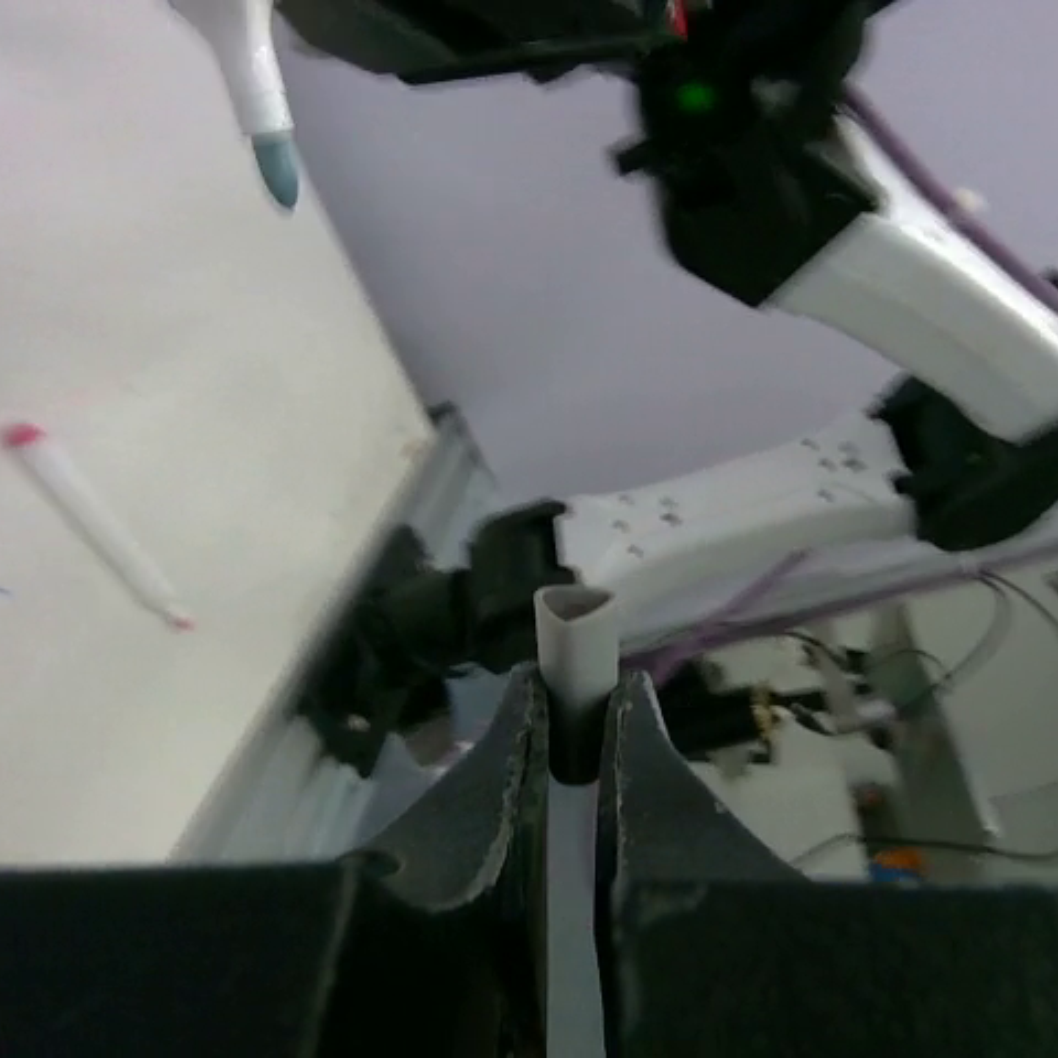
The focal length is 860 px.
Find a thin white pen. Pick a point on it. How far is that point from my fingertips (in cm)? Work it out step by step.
Where the fingertips would meet: at (601, 678), depth ≈ 14.8 cm
Thin white pen: at (29, 441), depth ≈ 34.0 cm
Ahead = object depth − fingertip depth = 34.0 − 14.8 = 19.2 cm
Right of the fingertips ≈ -24.0 cm
Down from the fingertips ≈ -6.2 cm
Straight-line distance = √(ahead² + right² + down²) = √(19.2² + (-24.0)² + (-6.2)²) = 31.4 cm
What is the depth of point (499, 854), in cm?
7.3
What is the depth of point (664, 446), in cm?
81.5
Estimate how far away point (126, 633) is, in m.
0.366
